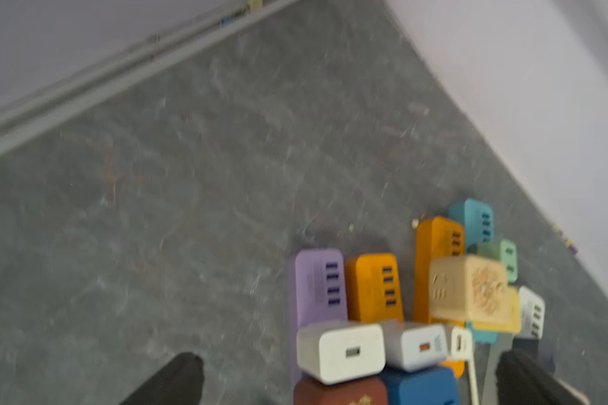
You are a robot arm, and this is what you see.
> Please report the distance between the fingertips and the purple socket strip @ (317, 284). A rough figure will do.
I'd put it at 21 centimeters.
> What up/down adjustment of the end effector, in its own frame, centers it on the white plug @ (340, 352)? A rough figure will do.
It's 11 centimeters down in the gripper's frame.
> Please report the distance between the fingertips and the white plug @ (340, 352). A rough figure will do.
I'd put it at 15 centimeters.
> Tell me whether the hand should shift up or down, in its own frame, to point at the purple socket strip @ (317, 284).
Move down.
